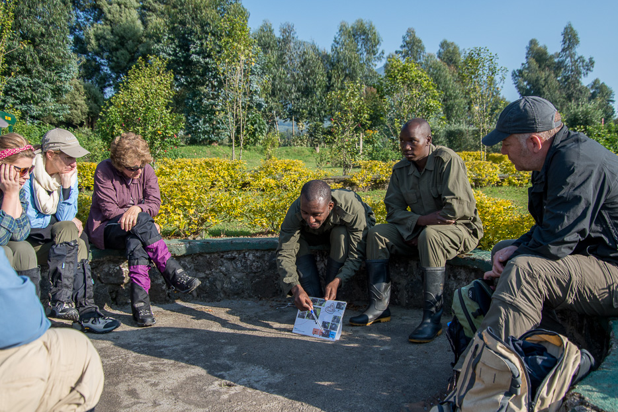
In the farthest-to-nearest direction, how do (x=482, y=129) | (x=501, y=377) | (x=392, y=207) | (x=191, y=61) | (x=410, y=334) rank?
1. (x=191, y=61)
2. (x=482, y=129)
3. (x=392, y=207)
4. (x=410, y=334)
5. (x=501, y=377)

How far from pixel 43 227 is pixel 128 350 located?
143cm

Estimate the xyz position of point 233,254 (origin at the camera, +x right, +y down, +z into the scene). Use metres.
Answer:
(-0.78, 0.50, 5.01)

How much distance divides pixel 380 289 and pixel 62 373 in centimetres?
295

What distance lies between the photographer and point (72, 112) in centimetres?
2967

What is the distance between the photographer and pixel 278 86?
3982 centimetres

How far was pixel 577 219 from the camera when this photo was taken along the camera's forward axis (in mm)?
2536

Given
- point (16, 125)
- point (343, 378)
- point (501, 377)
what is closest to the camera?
point (501, 377)

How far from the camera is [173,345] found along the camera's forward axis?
3.79 meters

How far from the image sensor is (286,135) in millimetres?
40156

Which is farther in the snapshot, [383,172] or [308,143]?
[308,143]

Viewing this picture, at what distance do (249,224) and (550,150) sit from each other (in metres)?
3.88

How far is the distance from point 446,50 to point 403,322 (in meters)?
57.7

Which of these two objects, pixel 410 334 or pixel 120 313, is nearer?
pixel 410 334

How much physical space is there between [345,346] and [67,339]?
238cm

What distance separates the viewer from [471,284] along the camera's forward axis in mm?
2891

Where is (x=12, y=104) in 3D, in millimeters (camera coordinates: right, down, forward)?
(-15153, -5183, 25182)

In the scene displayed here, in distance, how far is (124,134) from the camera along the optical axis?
4.74 metres

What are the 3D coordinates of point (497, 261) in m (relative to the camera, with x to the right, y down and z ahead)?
(1.15, 0.34, 3.00)

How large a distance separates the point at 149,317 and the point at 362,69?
4137 centimetres

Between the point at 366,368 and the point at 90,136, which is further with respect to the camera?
the point at 90,136

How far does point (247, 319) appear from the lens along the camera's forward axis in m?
4.45

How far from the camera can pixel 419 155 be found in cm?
451
